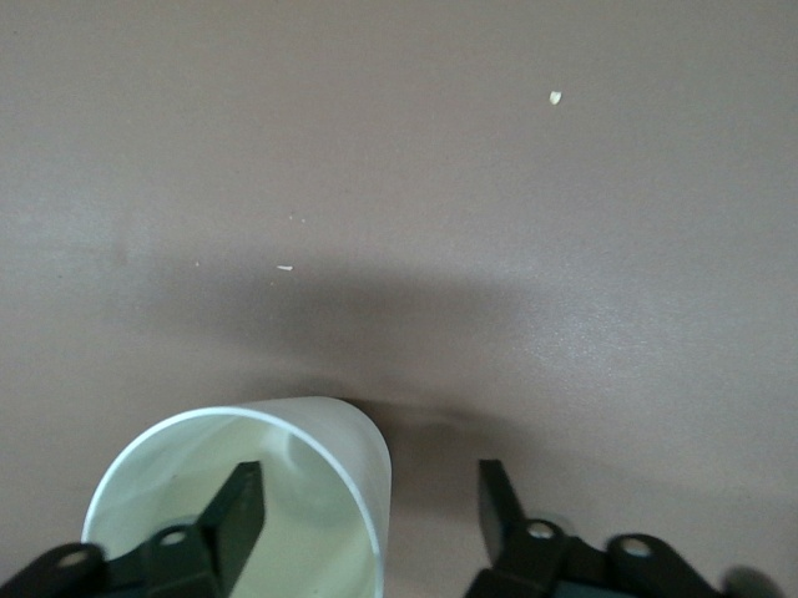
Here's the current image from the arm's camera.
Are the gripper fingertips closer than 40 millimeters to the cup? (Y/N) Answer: N
